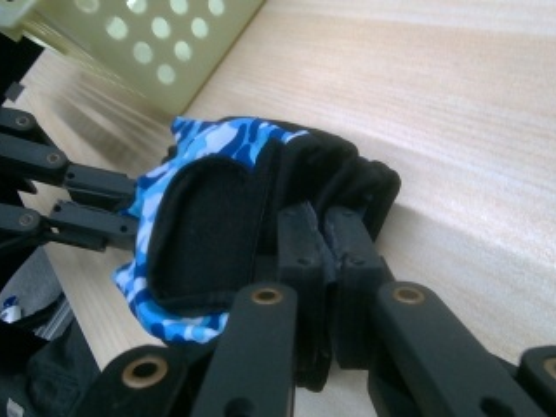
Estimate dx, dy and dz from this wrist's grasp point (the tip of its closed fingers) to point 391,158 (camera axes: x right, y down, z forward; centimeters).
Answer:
(3.0, -2.3, 1.6)

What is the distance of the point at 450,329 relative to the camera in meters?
0.06

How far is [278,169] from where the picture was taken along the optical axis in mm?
101

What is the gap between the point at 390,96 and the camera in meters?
0.14

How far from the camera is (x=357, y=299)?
0.244 ft

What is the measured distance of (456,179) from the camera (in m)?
0.11

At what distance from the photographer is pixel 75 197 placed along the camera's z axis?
0.551ft

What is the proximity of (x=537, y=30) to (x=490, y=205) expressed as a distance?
6.3cm

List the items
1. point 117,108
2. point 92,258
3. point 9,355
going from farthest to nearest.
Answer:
point 9,355 → point 117,108 → point 92,258

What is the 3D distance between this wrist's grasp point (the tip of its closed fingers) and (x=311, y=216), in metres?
0.02

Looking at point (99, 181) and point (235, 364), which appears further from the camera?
point (99, 181)

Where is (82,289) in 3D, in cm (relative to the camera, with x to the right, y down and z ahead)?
(-10.0, 4.1, 19.2)

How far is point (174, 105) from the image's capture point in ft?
0.67

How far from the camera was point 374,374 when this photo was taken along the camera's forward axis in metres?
0.07

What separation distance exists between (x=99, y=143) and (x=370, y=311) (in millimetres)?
235

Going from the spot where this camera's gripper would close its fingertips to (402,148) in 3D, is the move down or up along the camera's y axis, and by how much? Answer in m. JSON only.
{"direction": "up", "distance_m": 0.027}

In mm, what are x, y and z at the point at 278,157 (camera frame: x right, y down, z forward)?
(0, -14, 101)

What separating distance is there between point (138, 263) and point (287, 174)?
5.4cm

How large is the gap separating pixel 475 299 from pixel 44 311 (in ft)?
5.37

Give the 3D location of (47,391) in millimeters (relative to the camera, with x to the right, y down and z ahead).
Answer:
(-187, 149, 305)

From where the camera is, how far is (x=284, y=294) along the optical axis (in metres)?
0.07

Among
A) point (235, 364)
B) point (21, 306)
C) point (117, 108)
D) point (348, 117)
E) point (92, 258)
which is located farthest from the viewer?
point (21, 306)

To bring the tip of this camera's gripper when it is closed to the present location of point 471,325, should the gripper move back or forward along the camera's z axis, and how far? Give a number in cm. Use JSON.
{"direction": "back", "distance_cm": 1.7}

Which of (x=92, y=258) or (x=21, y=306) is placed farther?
(x=21, y=306)

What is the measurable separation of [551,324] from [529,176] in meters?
0.04

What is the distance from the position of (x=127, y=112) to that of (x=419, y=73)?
18.9cm

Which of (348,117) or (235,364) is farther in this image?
(348,117)
